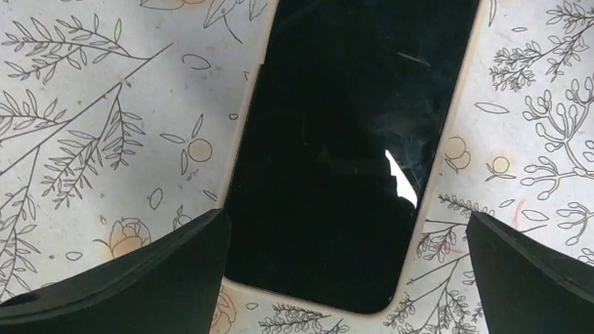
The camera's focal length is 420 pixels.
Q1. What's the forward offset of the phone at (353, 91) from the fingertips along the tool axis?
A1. 0.043m

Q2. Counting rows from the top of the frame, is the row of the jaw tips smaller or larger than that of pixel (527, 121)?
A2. larger

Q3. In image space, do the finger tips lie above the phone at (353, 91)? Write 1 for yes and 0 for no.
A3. 0

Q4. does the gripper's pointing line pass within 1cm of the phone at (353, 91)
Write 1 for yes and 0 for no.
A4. 0

